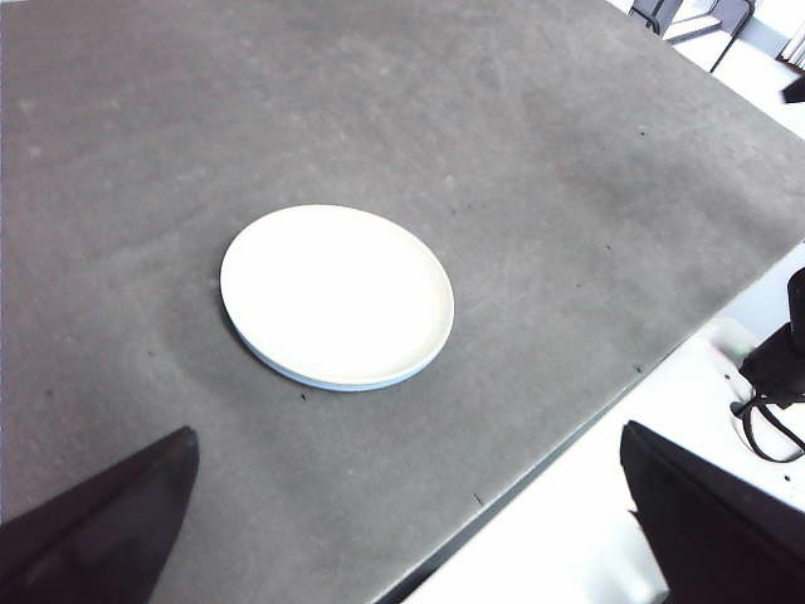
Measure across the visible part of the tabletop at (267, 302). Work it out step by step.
True size ≈ 69.4 cm
Endpoints: (10, 302), (725, 302)
Size in the image = 725 − 10 = 715 px
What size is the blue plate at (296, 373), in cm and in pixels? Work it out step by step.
True size ≈ 20.8 cm
Endpoints: (221, 263), (449, 332)
Size in the image = √((449 − 221)² + (332 − 263)²) = 238 px
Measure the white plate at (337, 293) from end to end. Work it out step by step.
True size ≈ 20.8 cm
Endpoints: (222, 260), (448, 335)
Size in the image = √((448 − 222)² + (335 − 260)²) = 238 px
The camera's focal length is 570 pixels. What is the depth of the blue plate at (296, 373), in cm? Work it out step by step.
Depth = focal length × true size / size in the image = 570 × 20.8 / 238 = 49.8 cm
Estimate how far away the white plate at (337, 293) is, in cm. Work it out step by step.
Depth = focal length × true size / size in the image = 570 × 20.8 / 238 = 49.8 cm
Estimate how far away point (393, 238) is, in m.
0.57
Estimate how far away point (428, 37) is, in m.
0.84
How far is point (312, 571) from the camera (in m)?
0.39
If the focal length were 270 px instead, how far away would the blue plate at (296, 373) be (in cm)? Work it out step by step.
Depth = focal length × true size / size in the image = 270 × 20.8 / 238 = 23.6 cm
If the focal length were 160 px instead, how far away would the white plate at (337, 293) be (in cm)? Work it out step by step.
Depth = focal length × true size / size in the image = 160 × 20.8 / 238 = 14.0 cm
